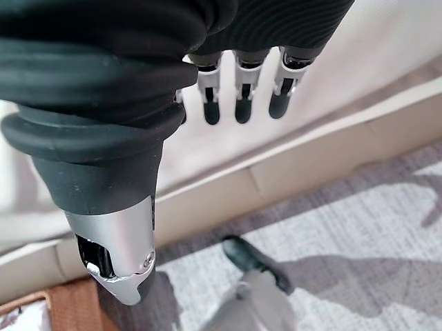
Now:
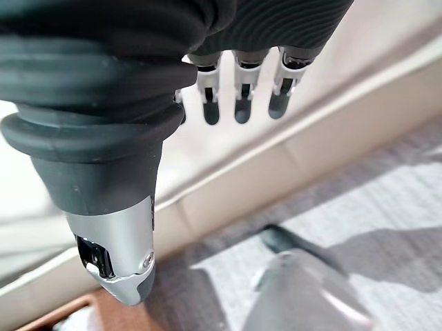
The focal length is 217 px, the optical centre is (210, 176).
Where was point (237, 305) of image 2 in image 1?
[192, 307]
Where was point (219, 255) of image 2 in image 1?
[181, 259]
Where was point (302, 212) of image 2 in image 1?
[262, 226]
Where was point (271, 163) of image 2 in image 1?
[236, 184]
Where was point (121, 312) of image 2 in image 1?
[76, 310]
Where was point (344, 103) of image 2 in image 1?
[304, 140]
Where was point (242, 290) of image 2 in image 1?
[199, 294]
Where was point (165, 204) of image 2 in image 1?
hidden
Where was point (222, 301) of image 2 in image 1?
[179, 303]
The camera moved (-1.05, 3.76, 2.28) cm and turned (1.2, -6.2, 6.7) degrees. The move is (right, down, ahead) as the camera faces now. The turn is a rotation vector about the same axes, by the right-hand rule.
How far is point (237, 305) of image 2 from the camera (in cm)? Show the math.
Same point in image 1: (192, 307)
Lens distortion: small
Corrected for the turn = (192, 307) rotated by (-1.2, 6.2, -6.7) degrees = (231, 313)
Shift in y = 313 - 305 = 8 px, too small to triangulate
Depth ≈ 56.0 cm
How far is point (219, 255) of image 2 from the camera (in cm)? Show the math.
Same point in image 1: (181, 259)
Lens distortion: small
Corrected for the turn = (181, 259) rotated by (-1.2, 6.2, -6.7) degrees = (215, 265)
Shift in y = 265 - 255 = 10 px
Pixels from centre = 265 - 176 = 89 px
Depth = (focal length * move down - pixels from centre * move ahead) / shift = (217 * 3.76 - 89 * 2.28) / 10 = (815.92 - 202.92) / 10 = 613 / 10 = 61.3 cm
